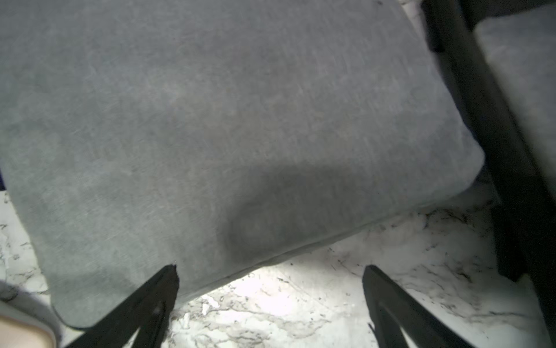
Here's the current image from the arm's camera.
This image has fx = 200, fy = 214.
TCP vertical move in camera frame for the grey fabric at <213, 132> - up
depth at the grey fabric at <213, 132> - 5in
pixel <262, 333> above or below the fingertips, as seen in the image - below
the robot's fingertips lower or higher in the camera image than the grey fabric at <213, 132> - lower
